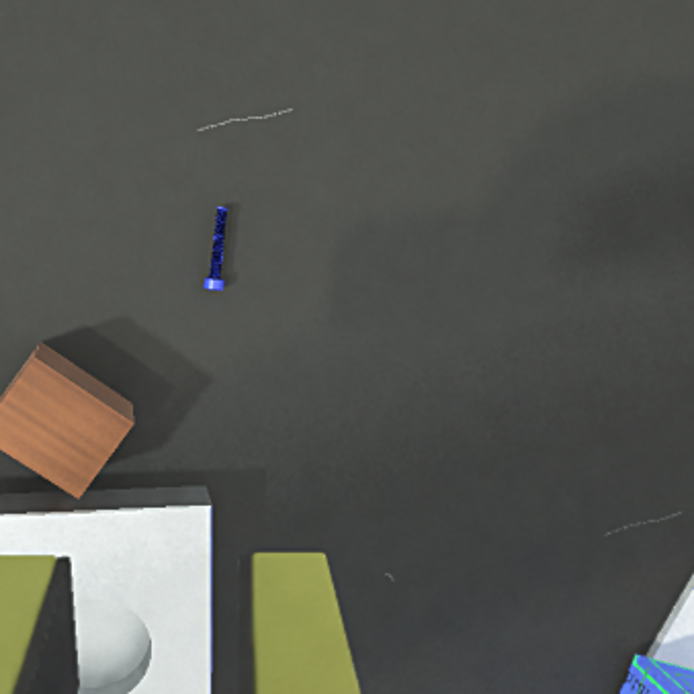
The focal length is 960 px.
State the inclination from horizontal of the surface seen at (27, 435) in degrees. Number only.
0
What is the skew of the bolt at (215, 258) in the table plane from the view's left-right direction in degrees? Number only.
82
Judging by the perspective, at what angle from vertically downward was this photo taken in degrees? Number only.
17
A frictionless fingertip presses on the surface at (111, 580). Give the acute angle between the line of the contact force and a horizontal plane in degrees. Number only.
90
